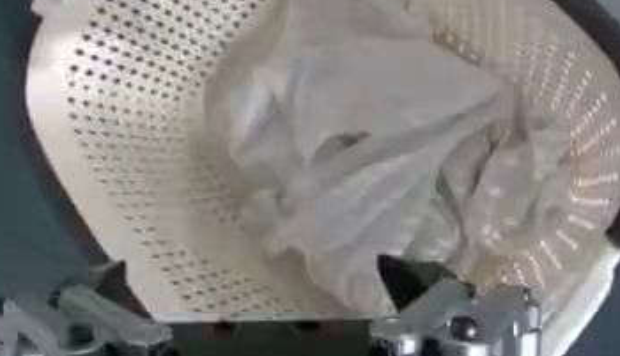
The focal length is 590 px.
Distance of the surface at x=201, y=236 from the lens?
The camera is 49.2 centimeters from the surface at x=201, y=236.
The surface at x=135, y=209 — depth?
Roughly 47.0 centimeters from the viewpoint.
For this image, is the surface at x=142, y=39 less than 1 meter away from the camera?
yes
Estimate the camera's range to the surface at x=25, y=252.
67.6 centimeters or so.
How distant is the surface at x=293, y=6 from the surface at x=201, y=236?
Roughly 21.4 centimeters.
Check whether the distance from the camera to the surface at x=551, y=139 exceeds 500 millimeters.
no
